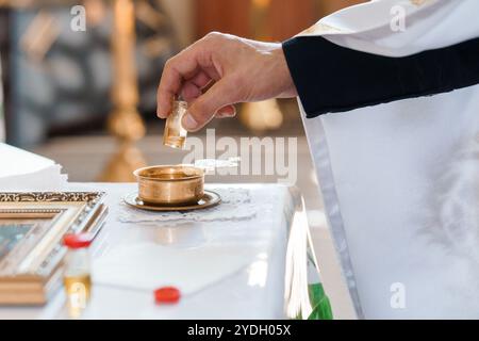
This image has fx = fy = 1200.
### what depth is the white lace doily at <216, 213> at
1.3 metres.

### From this vantage point, how far off is the small glass bottle at <77, 273>?
1.1 metres.

### How far from the camera would you say the gold brass bowl at <170, 184> is?
1.3 metres.

